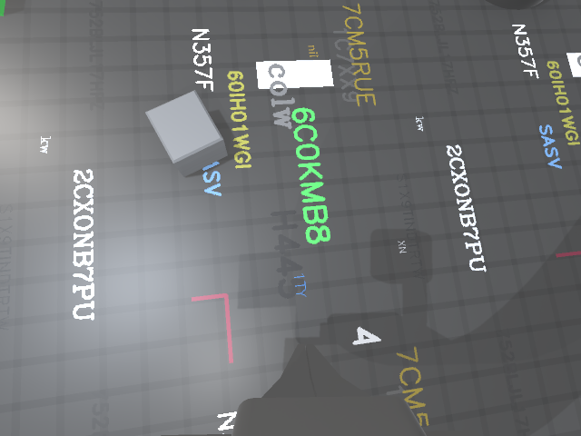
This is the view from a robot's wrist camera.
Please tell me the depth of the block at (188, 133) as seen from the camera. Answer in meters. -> Looks like 0.177 m.
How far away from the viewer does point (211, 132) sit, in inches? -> Around 7.1 in.
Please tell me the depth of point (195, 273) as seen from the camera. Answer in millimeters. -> Estimated at 192 mm.
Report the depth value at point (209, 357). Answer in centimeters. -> I'd estimate 18.5 cm.
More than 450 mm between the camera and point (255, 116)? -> No.
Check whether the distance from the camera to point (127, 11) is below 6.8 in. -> No.
